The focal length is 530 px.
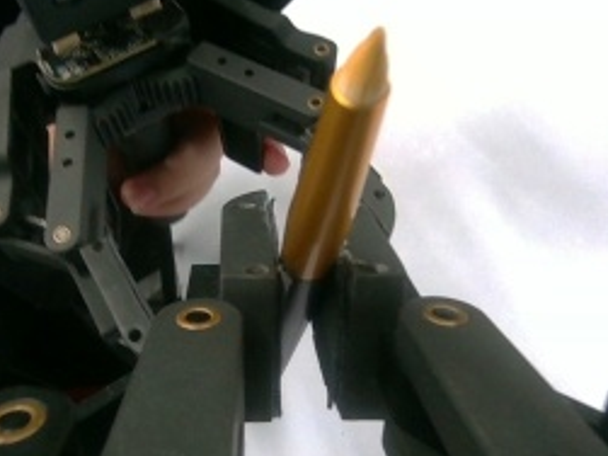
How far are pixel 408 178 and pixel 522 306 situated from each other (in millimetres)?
89

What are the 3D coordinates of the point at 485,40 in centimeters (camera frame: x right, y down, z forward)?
(9.0, -9.4, 27.9)

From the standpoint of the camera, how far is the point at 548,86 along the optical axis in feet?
0.779

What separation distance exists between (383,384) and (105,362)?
401 mm

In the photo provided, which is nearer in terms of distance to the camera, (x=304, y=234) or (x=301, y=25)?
(x=304, y=234)

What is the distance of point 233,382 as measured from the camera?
61 mm

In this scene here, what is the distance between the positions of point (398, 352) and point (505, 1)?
0.865 ft

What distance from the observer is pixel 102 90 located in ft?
0.535

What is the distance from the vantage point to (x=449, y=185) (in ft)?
0.788

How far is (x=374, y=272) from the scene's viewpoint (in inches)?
3.19

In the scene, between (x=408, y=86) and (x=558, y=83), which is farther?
(x=408, y=86)

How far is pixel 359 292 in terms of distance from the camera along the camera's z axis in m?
0.081

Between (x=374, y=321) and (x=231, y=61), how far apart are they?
11.5cm

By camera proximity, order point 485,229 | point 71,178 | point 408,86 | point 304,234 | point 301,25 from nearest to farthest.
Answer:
point 304,234, point 71,178, point 485,229, point 408,86, point 301,25

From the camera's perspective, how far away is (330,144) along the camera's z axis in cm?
7.2

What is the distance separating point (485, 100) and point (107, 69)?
17.3 cm

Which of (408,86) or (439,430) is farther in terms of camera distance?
(408,86)

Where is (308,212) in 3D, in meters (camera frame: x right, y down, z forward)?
(0.000, -0.002, 0.082)

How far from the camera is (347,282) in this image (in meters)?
0.083

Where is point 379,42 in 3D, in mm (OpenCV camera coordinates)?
(9, -22, 66)

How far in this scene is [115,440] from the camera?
51 mm

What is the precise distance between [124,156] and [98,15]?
5.5cm

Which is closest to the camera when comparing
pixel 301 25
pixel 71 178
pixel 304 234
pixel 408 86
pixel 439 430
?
pixel 439 430
